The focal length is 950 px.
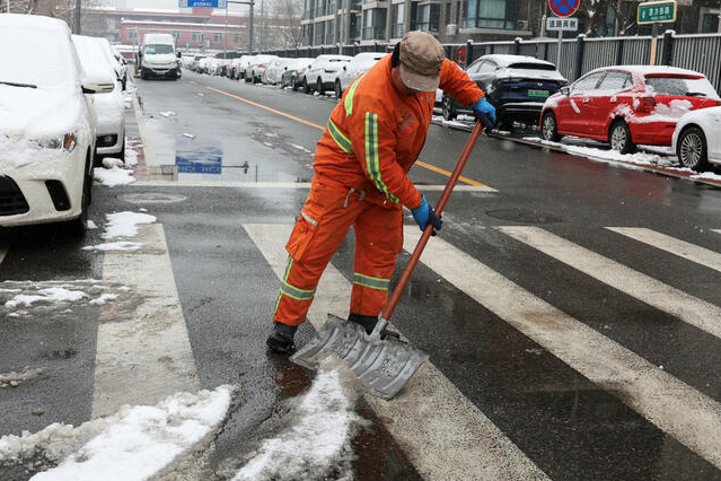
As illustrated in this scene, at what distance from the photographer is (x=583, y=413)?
12.8 ft

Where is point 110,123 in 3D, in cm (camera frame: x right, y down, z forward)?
(-289, -135, 1088)

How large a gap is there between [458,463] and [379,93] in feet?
5.42

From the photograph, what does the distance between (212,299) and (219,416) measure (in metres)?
1.83

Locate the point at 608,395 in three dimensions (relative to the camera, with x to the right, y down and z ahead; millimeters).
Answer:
(1070, 670, 4156)

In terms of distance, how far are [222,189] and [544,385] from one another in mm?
6125

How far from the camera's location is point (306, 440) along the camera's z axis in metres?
3.47

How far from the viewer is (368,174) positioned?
420 cm

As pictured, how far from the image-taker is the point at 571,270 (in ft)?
21.8

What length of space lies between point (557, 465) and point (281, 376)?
131 cm

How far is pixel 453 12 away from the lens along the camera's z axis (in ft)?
198

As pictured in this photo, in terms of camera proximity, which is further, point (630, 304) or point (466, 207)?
point (466, 207)

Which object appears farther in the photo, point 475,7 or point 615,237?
point 475,7

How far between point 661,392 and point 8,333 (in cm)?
309

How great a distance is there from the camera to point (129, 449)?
331 cm

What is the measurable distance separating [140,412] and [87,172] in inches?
172

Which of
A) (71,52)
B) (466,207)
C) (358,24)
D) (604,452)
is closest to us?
(604,452)

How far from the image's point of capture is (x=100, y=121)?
35.3 feet

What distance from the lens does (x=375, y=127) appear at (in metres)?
4.10

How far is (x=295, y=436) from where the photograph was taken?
3505 mm

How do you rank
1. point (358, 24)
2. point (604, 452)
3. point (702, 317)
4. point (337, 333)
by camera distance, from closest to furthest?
point (604, 452) < point (337, 333) < point (702, 317) < point (358, 24)

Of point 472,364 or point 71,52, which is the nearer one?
point 472,364

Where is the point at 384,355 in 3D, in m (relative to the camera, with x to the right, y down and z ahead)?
(0.10, 0.51, 4.23)
